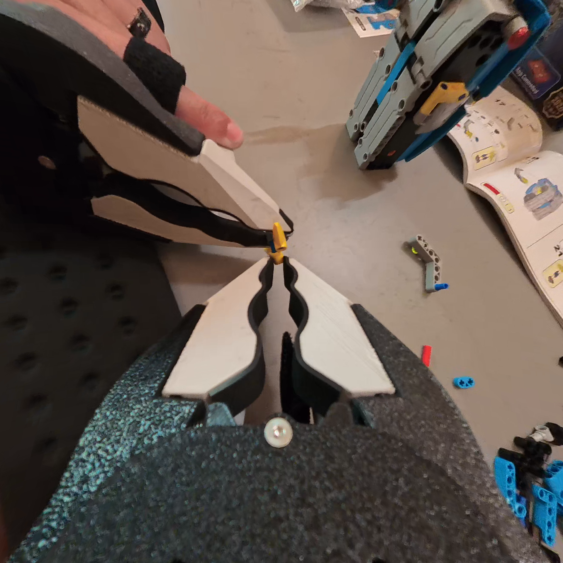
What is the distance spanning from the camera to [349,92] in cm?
24.4

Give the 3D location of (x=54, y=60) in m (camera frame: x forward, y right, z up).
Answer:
(0.071, -0.068, 0.067)

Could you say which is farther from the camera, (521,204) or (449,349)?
(521,204)

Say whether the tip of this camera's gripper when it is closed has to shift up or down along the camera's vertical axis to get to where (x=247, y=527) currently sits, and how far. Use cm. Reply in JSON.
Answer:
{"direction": "down", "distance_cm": 5.6}

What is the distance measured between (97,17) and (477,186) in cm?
30.0

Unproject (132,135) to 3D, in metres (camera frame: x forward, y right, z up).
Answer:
(0.089, -0.056, 0.055)

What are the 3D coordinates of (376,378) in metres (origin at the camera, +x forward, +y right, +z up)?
(0.067, 0.027, -0.027)

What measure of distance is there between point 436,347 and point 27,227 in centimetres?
28.9

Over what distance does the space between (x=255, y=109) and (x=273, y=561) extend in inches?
10.62

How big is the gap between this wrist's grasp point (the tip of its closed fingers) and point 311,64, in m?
0.23

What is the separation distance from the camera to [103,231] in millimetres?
145

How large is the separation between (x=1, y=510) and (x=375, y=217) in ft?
0.93

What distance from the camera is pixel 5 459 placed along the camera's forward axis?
0.11 m

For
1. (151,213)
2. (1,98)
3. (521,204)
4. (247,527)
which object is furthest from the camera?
(521,204)

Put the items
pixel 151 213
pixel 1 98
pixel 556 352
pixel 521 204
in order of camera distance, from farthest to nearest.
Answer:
pixel 521 204 → pixel 556 352 → pixel 151 213 → pixel 1 98

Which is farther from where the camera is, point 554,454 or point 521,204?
point 521,204

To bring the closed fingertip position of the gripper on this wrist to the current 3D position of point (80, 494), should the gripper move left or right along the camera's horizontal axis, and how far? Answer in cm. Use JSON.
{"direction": "left", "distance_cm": 3.8}

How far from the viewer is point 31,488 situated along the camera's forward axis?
0.358 feet

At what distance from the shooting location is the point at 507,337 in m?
0.20

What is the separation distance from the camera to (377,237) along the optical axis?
20.7 cm

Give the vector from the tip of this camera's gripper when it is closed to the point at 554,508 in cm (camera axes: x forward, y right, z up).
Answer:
(1.3, 19.2, -17.4)

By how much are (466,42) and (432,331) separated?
185 millimetres

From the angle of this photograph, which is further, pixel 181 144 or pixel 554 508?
pixel 554 508

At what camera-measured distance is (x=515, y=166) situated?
0.25m

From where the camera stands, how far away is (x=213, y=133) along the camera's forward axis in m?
0.12

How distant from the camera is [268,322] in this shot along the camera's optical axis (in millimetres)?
170

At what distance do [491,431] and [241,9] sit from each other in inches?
17.70
